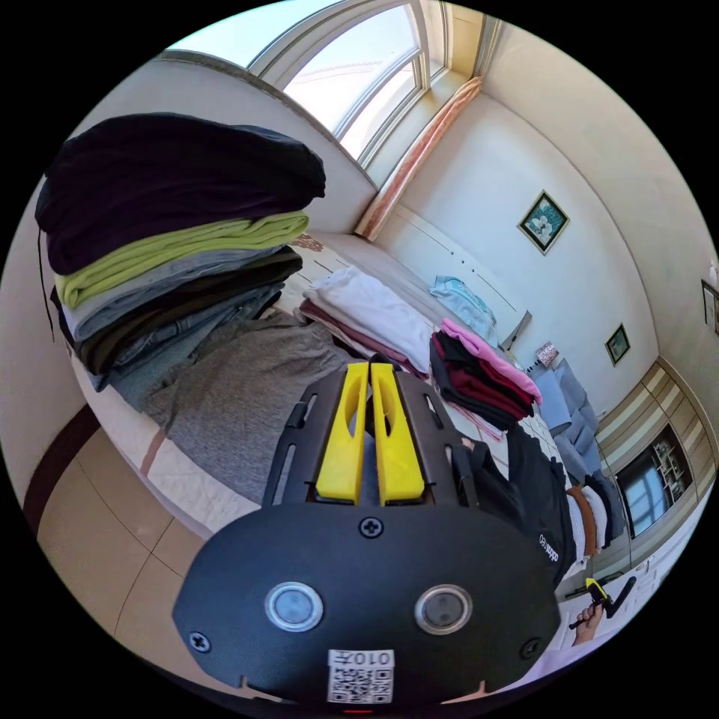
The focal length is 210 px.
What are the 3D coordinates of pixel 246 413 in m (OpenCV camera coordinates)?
(-0.139, 0.055, 0.228)

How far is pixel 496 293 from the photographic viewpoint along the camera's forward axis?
6.835ft

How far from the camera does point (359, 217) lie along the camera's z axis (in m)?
1.771

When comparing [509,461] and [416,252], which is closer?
[509,461]

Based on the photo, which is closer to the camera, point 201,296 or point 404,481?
point 404,481

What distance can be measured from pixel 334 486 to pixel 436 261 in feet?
8.308

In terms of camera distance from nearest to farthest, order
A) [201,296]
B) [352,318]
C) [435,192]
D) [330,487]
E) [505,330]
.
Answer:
[330,487] < [201,296] < [352,318] < [435,192] < [505,330]

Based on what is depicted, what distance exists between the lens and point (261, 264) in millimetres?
289

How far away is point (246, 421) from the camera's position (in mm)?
221

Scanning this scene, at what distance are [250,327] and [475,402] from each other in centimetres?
58.6

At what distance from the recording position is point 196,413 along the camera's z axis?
192 millimetres

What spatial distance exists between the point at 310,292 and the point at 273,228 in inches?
6.15

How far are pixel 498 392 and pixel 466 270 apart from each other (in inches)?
82.75

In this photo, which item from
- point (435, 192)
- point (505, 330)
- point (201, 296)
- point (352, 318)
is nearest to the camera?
point (201, 296)

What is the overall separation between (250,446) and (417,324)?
487 mm

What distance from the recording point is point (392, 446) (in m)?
0.076

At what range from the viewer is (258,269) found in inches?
11.73

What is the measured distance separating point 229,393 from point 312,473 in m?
0.220

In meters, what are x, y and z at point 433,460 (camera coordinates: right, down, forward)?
(0.026, 0.034, 0.069)

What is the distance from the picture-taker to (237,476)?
177 millimetres

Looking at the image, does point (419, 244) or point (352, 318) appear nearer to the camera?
point (352, 318)

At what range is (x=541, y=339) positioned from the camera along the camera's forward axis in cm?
213.7

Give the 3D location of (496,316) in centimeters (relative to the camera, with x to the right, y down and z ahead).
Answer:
(162.5, -61.2, 219.0)
